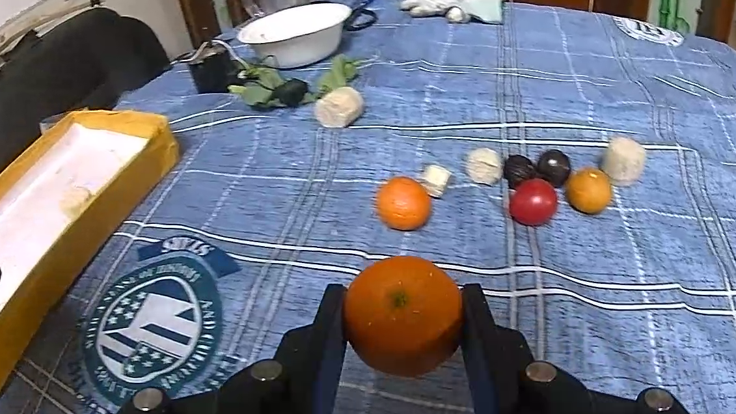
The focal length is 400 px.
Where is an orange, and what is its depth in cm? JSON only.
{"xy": [403, 308], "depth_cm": 9.5}
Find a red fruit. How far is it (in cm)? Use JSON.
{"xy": [533, 202], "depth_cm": 24.3}
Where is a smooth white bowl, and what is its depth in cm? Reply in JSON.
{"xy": [291, 38], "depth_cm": 42.6}
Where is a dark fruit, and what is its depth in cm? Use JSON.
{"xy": [555, 167], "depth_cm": 27.0}
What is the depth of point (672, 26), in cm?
87.4
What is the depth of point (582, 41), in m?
0.474
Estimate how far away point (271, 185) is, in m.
0.312
